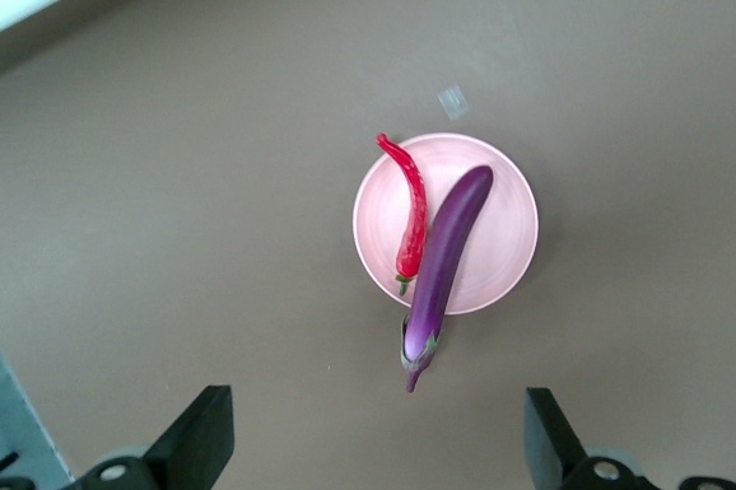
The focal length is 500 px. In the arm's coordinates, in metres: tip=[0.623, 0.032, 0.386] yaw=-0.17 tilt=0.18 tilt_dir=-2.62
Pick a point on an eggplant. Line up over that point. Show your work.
Eggplant: at (462, 205)
Spot straight below the gripper: (449, 201)
Gap right in the image ≈ 0.014 m
Gap up in the image ≈ -0.004 m
Image right, in the arm's axes = (cos(yaw), sin(yaw)) = (cos(-0.17), sin(-0.17)) = (0.986, -0.169)
Image up, in the arm's axes = (-sin(yaw), cos(yaw)) = (0.169, 0.986)
Move = gap right × image right + gap up × image up = 0.014 × (0.986, -0.169) + (-0.004) × (0.169, 0.986) = (0.013, -0.006) m
Goal = tip + move = (0.623, 0.032) + (0.013, -0.006) = (0.636, 0.026) m
Length of the move = √(0.013² + (-0.006)²) = 0.014 m
Lined up before moving (within 0.02 m)? 0.014 < 0.02, so yes
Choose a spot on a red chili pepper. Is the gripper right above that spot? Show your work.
Red chili pepper: at (411, 250)
Spot straight below the gripper: (449, 201)
Gap right in the image ≈ -0.041 m
Gap up in the image ≈ -0.055 m
Image right, in the arm's axes = (cos(yaw), sin(yaw)) = (cos(-0.17), sin(-0.17)) = (0.986, -0.169)
Image up, in the arm's axes = (-sin(yaw), cos(yaw)) = (0.169, 0.986)
Move = gap right × image right + gap up × image up = -0.041 × (0.986, -0.169) + (-0.055) × (0.169, 0.986) = (-0.050, -0.047) m
Goal = tip + move = (0.623, 0.032) + (-0.050, -0.047) = (0.573, -0.015) m
Length of the move = √((-0.050)² + (-0.047)²) = 0.069 m
Lined up (within 0.02 m)? 0.069 ≥ 0.02, so no
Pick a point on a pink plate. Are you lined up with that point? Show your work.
Pink plate: at (499, 250)
Spot straight below the gripper: (449, 201)
Gap right in the image ≈ 0.052 m
Gap up in the image ≈ -0.057 m
Image right, in the arm's axes = (cos(yaw), sin(yaw)) = (cos(-0.17), sin(-0.17)) = (0.986, -0.169)
Image up, in the arm's axes = (-sin(yaw), cos(yaw)) = (0.169, 0.986)
Move = gap right × image right + gap up × image up = 0.052 × (0.986, -0.169) + (-0.057) × (0.169, 0.986) = (0.042, -0.065) m
Goal = tip + move = (0.623, 0.032) + (0.042, -0.065) = (0.665, -0.033) m
Length of the move = √(0.042² + (-0.065)²) = 0.077 m
Lined up (within 0.02 m)? 0.077 ≥ 0.02, so no
